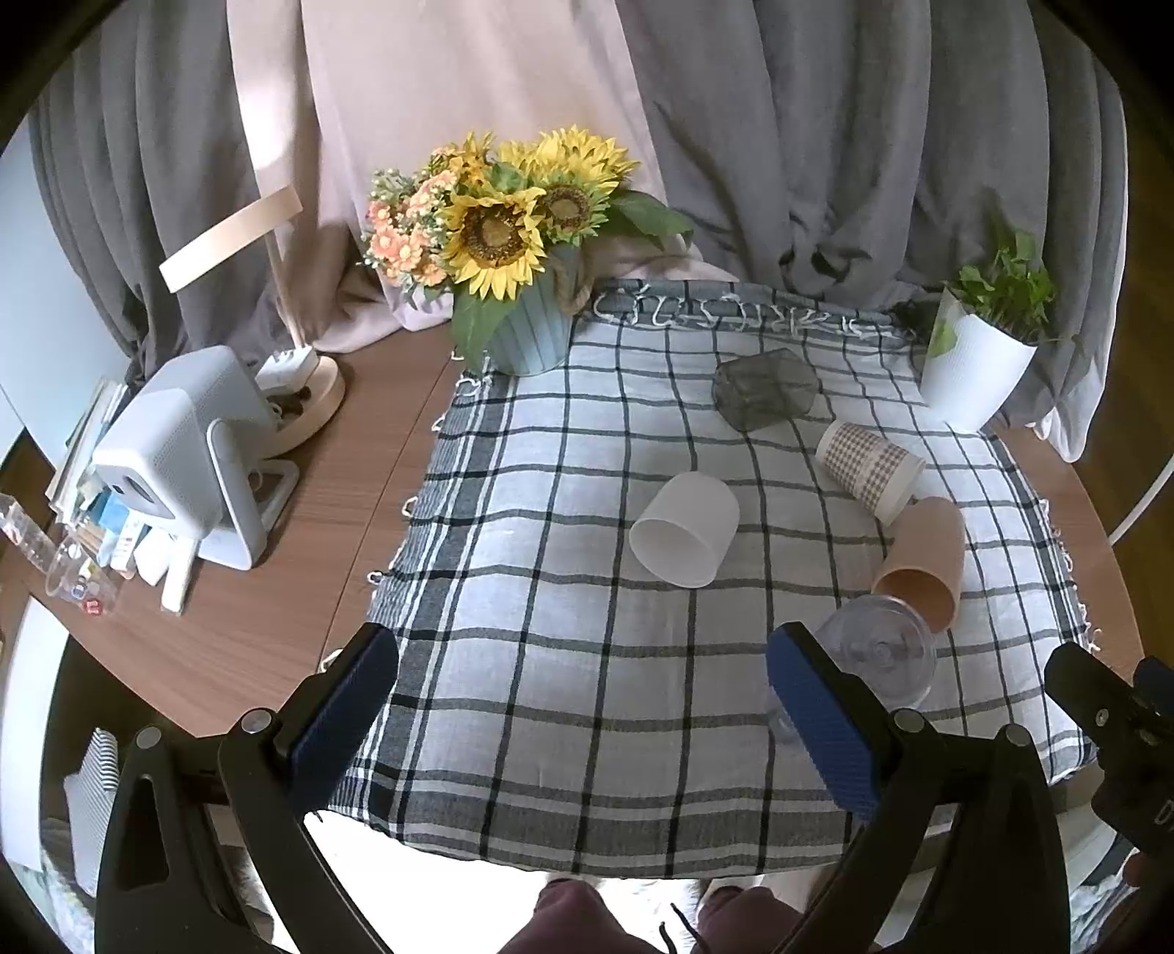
The white cup near (687, 529) measures 0.064 m across.
The checked cloth lies at roughly 0.300 m from the camera.
The distance between the lens and the white cup near (687, 529) is 0.285 m.
The patterned paper cup near (870, 470) sits 0.325 m from the camera.
The distance between the lens and the pink cup near (923, 563) is 0.246 m.
